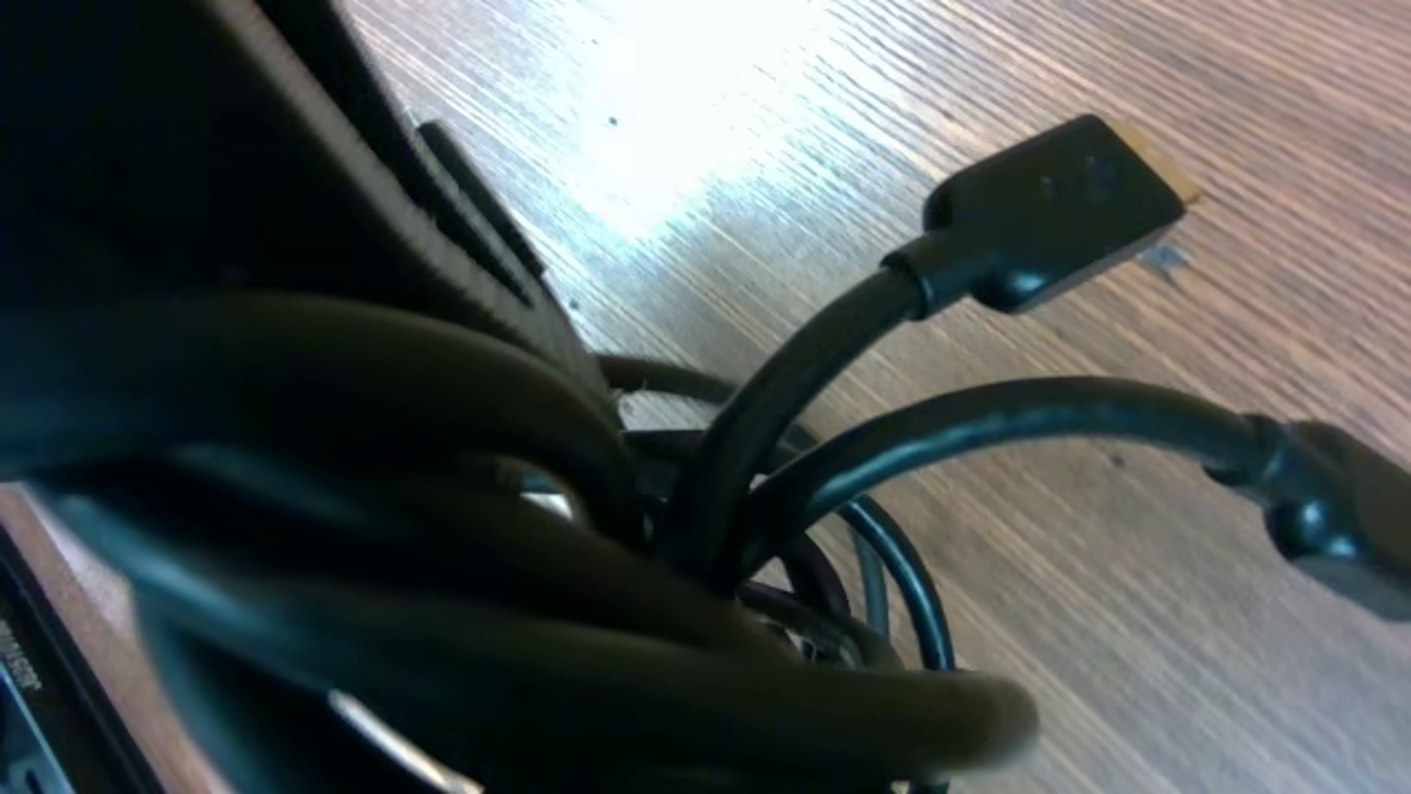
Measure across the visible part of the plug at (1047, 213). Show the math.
Real span ≈ 2.1 cm
Edges: (1014, 147), (1081, 281)
Apparent span = sqrt((1081 - 1014)^2 + (281 - 147)^2) = 150 px
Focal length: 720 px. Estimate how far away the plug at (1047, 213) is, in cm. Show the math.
Distance = focal length * real span / apparent span = 720 * 2.1 / 150 = 10.1 cm
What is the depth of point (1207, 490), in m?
0.165
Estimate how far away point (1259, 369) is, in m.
0.163
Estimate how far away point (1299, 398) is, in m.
0.160
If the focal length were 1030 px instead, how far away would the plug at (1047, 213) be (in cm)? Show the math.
Distance = focal length * real span / apparent span = 1030 * 2.1 / 150 = 14.4 cm
